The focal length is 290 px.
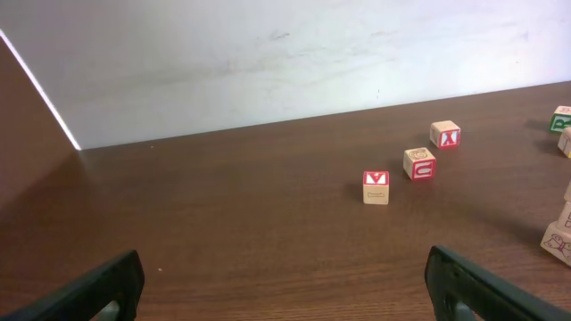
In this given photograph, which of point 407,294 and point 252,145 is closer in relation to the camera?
point 407,294

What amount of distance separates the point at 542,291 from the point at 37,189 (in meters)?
0.76

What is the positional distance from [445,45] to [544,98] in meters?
0.20

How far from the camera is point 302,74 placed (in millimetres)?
589

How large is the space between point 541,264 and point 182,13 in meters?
0.63

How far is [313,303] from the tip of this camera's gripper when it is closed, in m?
0.20

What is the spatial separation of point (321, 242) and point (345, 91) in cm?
37.6

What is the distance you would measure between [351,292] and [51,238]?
425mm

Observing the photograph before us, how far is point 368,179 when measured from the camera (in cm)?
36.1

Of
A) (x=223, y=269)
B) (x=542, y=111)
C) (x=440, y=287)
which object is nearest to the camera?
(x=440, y=287)

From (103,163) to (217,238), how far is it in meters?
0.39

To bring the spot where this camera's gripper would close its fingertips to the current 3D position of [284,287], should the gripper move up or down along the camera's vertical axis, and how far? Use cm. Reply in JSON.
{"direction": "down", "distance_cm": 9.1}

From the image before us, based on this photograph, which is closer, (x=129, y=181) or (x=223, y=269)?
(x=223, y=269)

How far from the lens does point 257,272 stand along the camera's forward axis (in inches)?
12.06

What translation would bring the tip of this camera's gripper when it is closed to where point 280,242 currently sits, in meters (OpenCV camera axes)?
(-0.005, 0.061, 0.241)

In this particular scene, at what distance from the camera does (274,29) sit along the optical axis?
54.7 cm

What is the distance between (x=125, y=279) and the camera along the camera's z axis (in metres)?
0.08

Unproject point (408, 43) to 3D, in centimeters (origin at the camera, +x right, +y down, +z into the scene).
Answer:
(23.4, -22.7, 55.0)

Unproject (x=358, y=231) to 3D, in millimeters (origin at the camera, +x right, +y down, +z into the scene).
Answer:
(83, 80, 332)

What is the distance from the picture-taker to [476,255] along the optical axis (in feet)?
0.92

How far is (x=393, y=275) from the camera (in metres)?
0.28

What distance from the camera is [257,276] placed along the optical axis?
0.30m

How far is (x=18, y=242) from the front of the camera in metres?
0.42

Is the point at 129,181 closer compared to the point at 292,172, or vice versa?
the point at 292,172

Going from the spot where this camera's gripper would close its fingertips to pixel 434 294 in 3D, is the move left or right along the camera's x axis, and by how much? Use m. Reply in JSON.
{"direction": "right", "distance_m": 0.047}

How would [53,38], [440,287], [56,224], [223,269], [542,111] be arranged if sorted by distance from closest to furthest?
[440,287]
[223,269]
[56,224]
[542,111]
[53,38]

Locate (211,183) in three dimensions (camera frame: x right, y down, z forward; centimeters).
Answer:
(-12.1, 3.5, 46.9)
